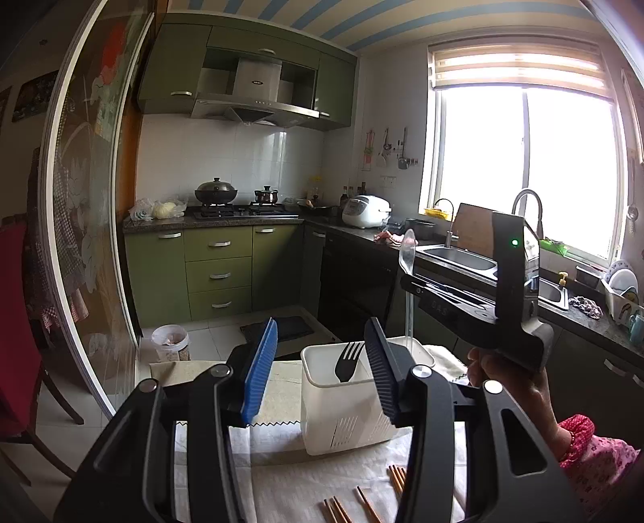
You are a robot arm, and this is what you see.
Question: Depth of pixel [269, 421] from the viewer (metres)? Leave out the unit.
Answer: 0.31

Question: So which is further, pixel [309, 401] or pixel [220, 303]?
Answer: pixel [220, 303]

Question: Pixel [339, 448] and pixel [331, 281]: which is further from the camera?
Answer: pixel [331, 281]

